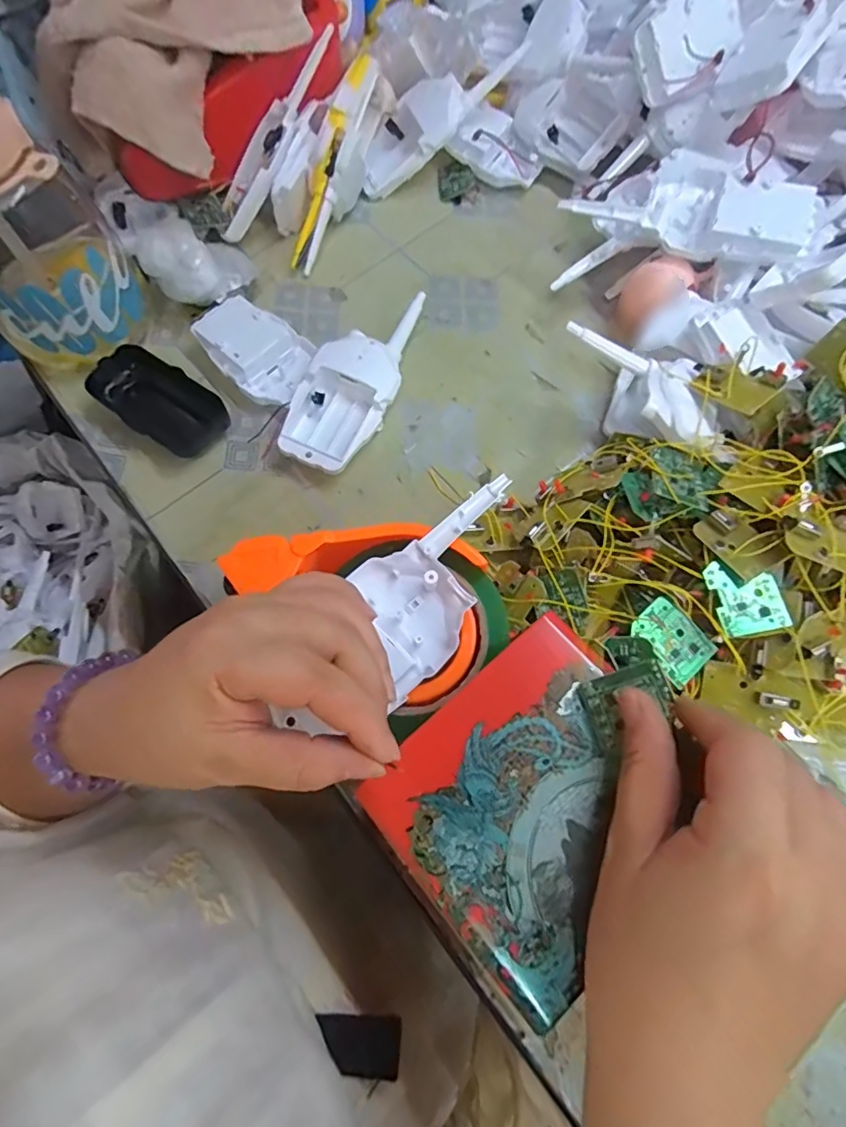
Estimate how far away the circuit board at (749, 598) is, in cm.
28.9
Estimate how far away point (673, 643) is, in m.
0.291
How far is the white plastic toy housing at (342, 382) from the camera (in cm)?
39.0
